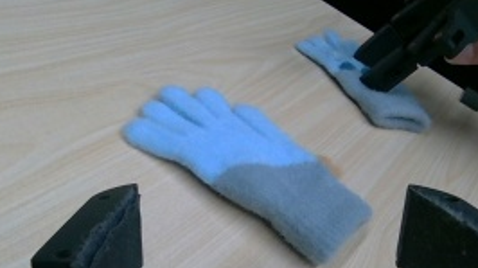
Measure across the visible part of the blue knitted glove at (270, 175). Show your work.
Actual size ≈ 13.1 cm
Endpoints: (153, 99), (354, 231)
Size in pixels = √((354 - 153)² + (231 - 99)²) = 240 px
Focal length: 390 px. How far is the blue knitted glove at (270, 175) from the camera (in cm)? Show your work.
Distance = focal length × actual size / size in pixels = 390 × 13.1 / 240 = 21.3 cm
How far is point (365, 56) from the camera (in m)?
0.348
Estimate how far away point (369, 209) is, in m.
0.206
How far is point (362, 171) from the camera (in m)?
0.253
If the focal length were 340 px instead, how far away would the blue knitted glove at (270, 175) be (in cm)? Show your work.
Distance = focal length × actual size / size in pixels = 340 × 13.1 / 240 = 18.6 cm
